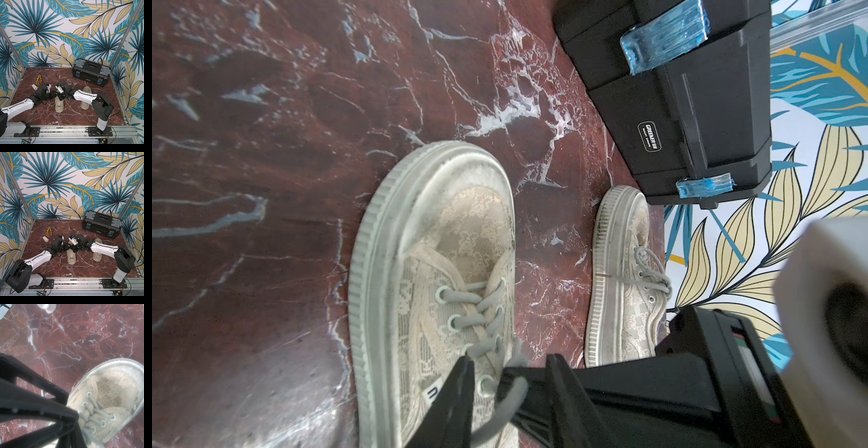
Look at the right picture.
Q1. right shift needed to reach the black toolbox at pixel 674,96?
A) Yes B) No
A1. A

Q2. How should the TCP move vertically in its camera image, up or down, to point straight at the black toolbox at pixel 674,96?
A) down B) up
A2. B

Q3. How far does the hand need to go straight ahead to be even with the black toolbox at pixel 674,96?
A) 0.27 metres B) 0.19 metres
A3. A

